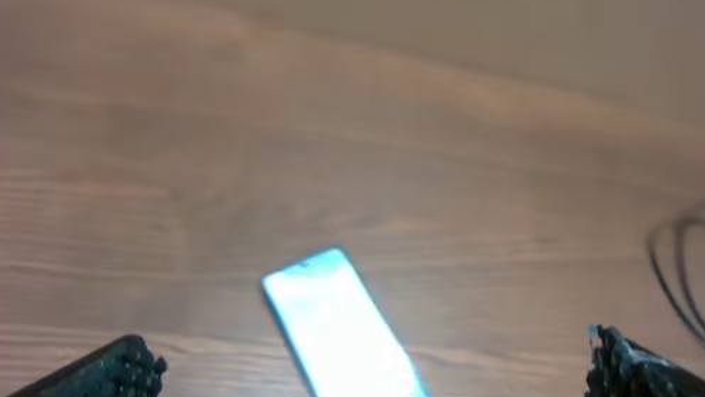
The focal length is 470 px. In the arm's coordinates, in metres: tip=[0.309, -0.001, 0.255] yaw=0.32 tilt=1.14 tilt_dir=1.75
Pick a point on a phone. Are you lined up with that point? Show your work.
Phone: pixel (347, 350)
Spot straight below the gripper: below the picture
Offset right in the picture: about 0.058 m
Offset up in the picture: about 0.095 m
Picture right, in the arm's axes = (cos(yaw), sin(yaw)) = (cos(0.32), sin(0.32)) = (0.949, 0.315)
Picture up, in the arm's axes = (-sin(yaw), cos(yaw)) = (-0.315, 0.949)
Move = offset right * picture right + offset up * picture up = 0.058 * (0.949, 0.315) + 0.095 * (-0.315, 0.949) = (0.025, 0.108) m
New position = tip + move = (0.309, -0.001) + (0.025, 0.108) = (0.334, 0.107) m
Length of the move = sqrt(0.025^2 + 0.108^2) = 0.111 m
Lined up (within 0.02 m)? 0.111 >= 0.02, so no
